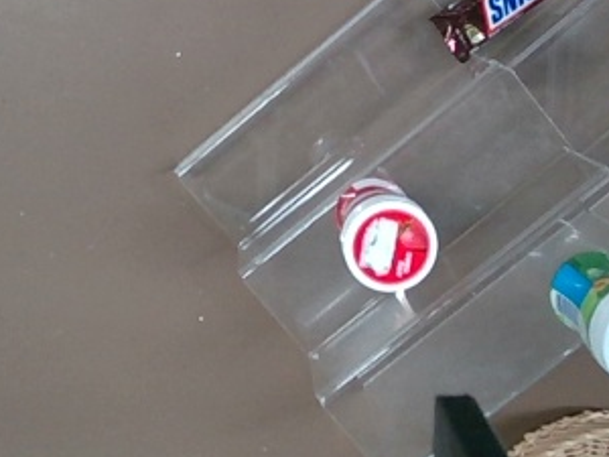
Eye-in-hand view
Input: Depth estimate for the point at 157,350, please.
a: 0.215 m
b: 0.373 m
c: 0.647 m
Output: c: 0.647 m
Input: Let me know the depth of the point at 94,238.
a: 1.323 m
b: 0.624 m
c: 2.807 m
Output: b: 0.624 m
Input: Guess how far the point at 212,5 is from the lens.
a: 0.100 m
b: 0.582 m
c: 0.324 m
d: 0.180 m
Output: b: 0.582 m
Input: Distance of the point at 400,319 from camera < 1 m?
a: Yes
b: No
Output: a: Yes
Input: The point at 157,208 is how far from the camera?
a: 0.892 m
b: 1.288 m
c: 1.859 m
d: 0.618 m
Output: d: 0.618 m
Input: Please verify whether the lens is less than 0.35 m from the point at 145,431.
a: Yes
b: No
Output: b: No
